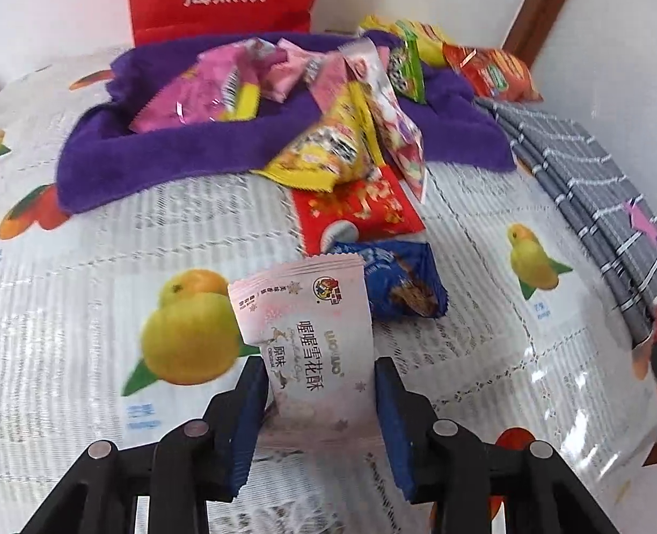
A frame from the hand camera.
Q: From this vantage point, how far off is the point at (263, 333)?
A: 10.7 centimeters.
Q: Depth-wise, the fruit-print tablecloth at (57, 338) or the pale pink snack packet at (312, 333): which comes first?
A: The pale pink snack packet.
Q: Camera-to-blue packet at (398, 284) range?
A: 16.8 centimeters.
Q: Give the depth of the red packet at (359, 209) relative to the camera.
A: 18.9 centimeters.
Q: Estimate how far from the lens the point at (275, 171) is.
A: 19.6 centimeters.
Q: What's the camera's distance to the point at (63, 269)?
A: 15.0 centimeters.
